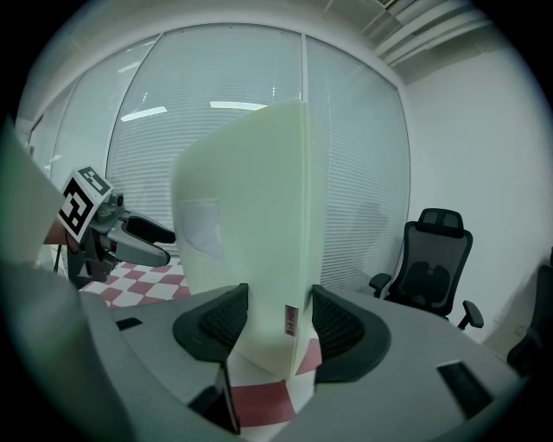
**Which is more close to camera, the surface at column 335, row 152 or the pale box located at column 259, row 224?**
pale box located at column 259, row 224

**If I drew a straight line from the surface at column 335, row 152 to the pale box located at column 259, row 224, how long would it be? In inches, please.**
30.4

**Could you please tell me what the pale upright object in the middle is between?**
The two black gripper fingers

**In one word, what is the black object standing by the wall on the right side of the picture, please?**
Chair

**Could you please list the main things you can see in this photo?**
There is a pale upright object between gripper fingers, another gripper with a black-and-white marker cube, a checkered surface, office chairs and glass panels with blinds.

